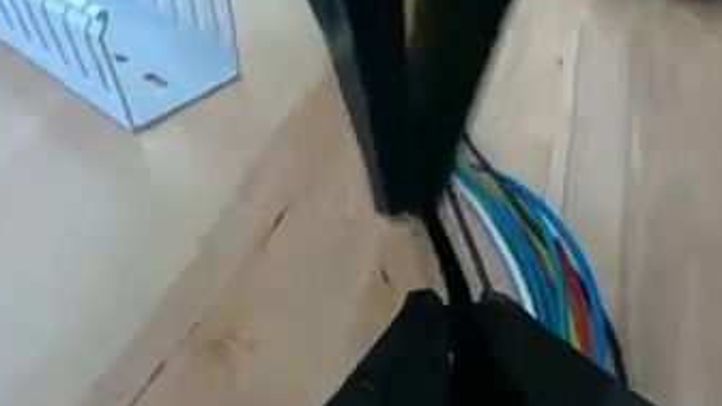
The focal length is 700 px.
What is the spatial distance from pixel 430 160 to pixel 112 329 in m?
0.104

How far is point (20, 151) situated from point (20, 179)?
1.6cm

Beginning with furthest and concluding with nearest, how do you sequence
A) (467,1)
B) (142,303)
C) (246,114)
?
(246,114), (142,303), (467,1)

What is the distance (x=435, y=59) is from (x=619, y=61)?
0.572 feet

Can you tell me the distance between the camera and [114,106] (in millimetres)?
265

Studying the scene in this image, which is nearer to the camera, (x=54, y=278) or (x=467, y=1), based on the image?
(x=467, y=1)

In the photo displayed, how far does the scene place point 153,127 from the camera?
0.266 m

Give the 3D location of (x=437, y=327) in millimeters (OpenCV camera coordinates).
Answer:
(10, 16, 90)

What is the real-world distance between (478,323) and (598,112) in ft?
0.644

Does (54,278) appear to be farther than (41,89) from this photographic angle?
No

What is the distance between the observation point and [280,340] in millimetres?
193

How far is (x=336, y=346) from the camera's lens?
191 mm

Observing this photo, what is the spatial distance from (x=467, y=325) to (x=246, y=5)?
27.8 centimetres

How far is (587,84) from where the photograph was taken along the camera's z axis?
280mm

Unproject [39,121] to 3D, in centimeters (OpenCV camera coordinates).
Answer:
(-12.2, -3.1, 27.2)

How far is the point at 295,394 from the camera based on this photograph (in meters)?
0.181

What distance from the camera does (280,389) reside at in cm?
18.2

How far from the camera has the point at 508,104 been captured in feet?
0.889

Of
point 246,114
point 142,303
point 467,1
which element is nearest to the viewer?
point 467,1

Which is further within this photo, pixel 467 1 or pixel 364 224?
pixel 364 224

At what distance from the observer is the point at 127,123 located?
263mm

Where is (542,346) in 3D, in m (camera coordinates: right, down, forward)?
(0.022, 0.017, 0.083)

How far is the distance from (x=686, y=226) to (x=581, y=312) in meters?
0.054
